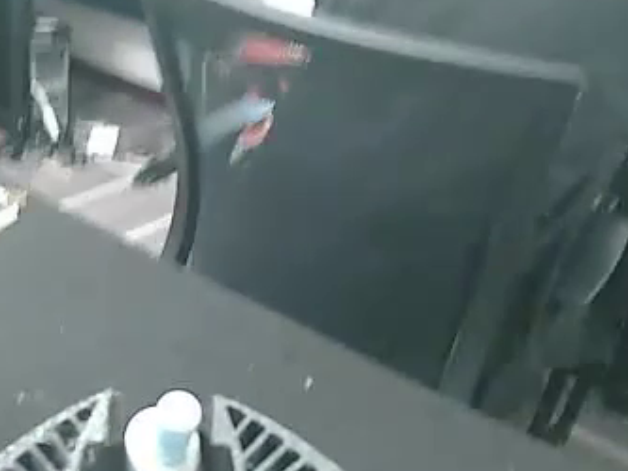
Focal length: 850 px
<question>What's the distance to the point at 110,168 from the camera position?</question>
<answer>roughly 2.377 m</answer>
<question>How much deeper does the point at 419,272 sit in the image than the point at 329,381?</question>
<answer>roughly 0.266 m</answer>
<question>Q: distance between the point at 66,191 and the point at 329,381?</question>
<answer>roughly 1.804 m</answer>
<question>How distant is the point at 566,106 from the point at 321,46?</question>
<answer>roughly 0.206 m</answer>
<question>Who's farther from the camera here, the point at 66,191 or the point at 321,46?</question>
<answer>the point at 66,191</answer>
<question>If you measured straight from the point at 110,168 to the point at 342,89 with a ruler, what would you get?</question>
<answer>roughly 1.728 m</answer>
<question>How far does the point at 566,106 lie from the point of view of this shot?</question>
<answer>roughly 0.734 m</answer>
